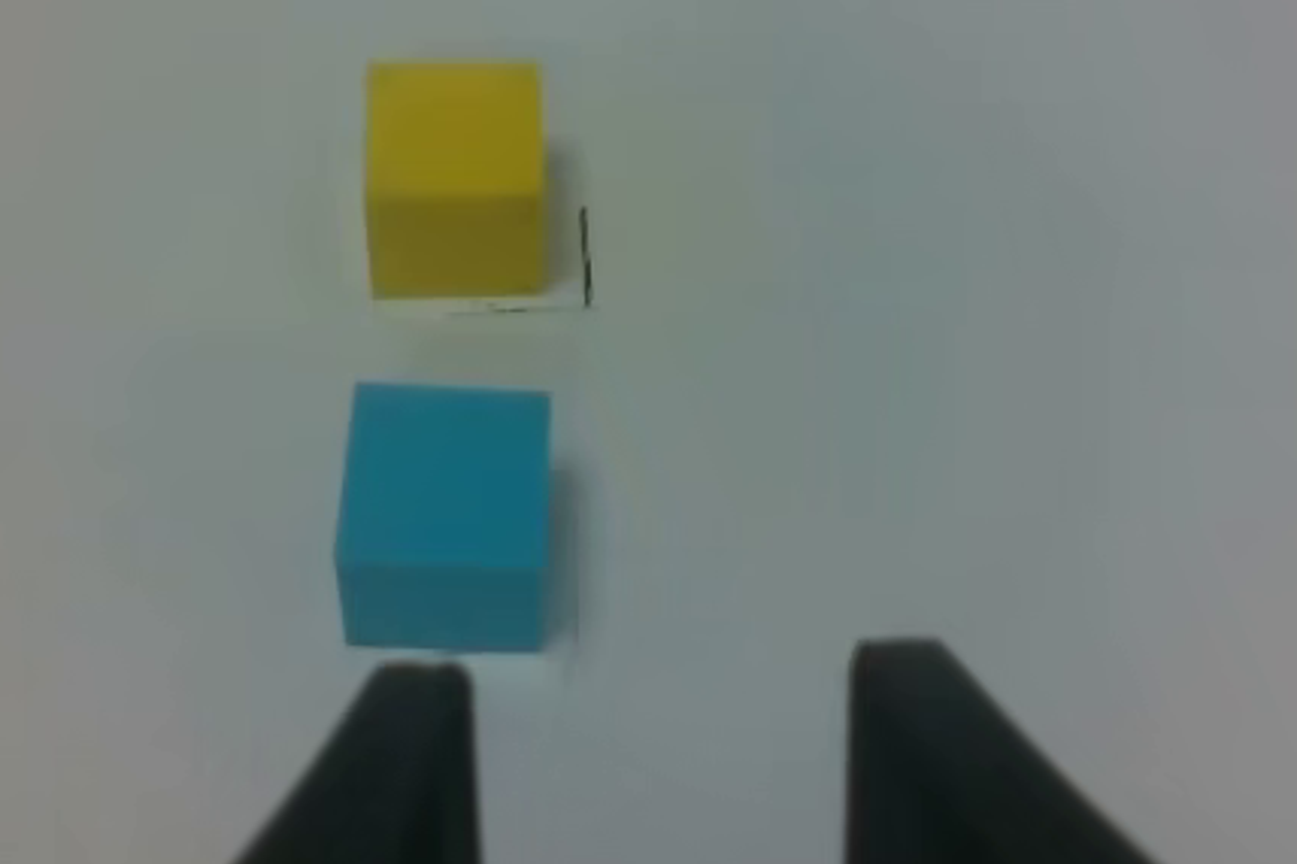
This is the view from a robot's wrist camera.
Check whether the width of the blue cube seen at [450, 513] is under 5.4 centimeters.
Yep.
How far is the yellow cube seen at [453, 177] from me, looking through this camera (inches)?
It's roughly 16.3 inches from the lens.
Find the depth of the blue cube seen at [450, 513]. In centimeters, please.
It's roughly 36.4 centimeters from the lens.
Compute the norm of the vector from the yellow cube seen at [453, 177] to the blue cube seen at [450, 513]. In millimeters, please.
About 85 millimeters apart.
